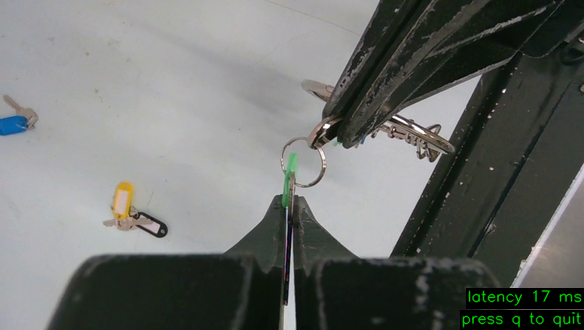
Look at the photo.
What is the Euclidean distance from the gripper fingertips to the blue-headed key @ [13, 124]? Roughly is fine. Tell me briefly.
Around 44 cm, I'd say.

